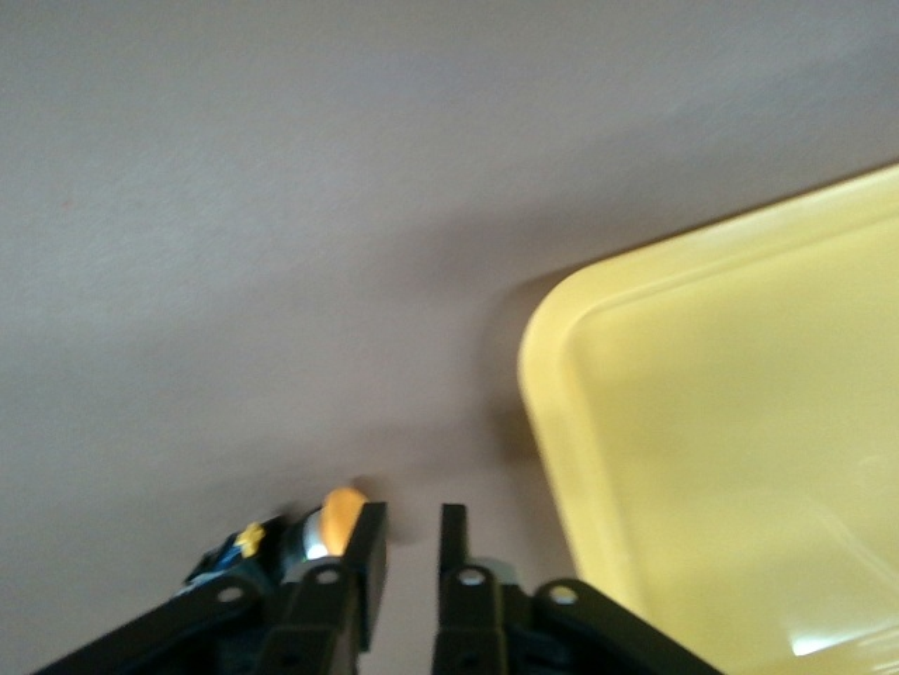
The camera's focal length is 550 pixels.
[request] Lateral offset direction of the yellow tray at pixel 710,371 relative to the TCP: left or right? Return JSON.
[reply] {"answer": "right"}
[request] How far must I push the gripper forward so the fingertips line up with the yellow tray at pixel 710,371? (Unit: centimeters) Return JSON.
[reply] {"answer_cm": 7}
